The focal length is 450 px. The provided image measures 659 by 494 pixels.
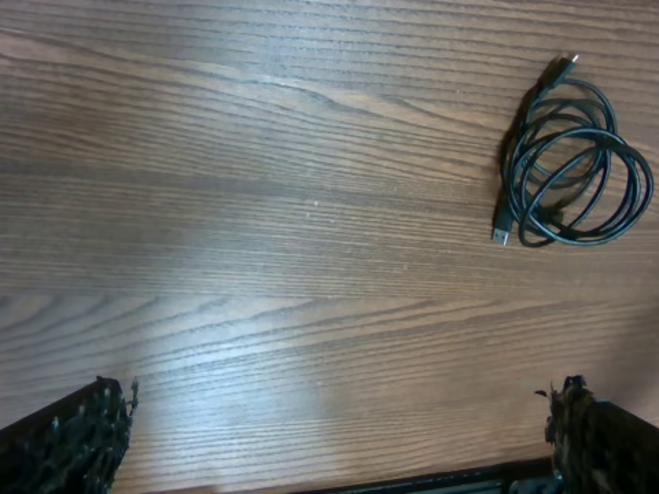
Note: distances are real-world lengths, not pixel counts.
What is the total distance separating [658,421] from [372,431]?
410 mm

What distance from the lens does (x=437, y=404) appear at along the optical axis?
1.445 feet

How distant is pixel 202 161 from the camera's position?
30.6 cm

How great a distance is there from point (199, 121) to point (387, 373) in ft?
0.88

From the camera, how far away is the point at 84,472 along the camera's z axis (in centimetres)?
8.4

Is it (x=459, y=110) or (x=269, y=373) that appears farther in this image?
(x=269, y=373)

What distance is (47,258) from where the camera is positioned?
30.0 centimetres

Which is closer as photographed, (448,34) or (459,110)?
(448,34)

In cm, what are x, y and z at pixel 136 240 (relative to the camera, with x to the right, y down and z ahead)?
(-13.3, -0.4, 31.2)

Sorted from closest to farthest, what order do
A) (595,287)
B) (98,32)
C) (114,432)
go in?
(114,432) < (98,32) < (595,287)

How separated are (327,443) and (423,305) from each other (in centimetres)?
16.0

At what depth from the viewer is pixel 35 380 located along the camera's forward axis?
1.066 feet

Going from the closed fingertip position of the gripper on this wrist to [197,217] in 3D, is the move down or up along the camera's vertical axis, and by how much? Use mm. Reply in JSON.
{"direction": "up", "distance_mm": 55}

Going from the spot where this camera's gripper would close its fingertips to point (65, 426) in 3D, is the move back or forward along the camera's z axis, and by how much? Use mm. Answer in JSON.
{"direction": "back", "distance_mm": 18}

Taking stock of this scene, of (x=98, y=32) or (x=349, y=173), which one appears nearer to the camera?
(x=98, y=32)

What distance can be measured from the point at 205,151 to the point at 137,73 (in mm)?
61

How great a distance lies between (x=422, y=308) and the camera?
1.299ft

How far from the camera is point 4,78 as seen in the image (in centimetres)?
26.3

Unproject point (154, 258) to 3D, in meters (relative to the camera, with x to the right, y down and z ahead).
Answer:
(-0.123, 0.008, 0.319)

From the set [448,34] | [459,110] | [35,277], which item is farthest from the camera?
[459,110]

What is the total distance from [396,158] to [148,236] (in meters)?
0.19

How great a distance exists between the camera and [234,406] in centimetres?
37.8

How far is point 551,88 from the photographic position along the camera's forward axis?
348 millimetres

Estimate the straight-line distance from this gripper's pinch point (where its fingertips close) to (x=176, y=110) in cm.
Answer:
25.3

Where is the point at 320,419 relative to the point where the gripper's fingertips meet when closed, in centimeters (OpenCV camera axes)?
(-1.0, 12.3, 31.2)

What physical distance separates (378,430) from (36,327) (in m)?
0.30

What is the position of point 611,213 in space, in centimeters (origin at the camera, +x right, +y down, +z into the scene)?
(27.4, -3.3, 42.1)
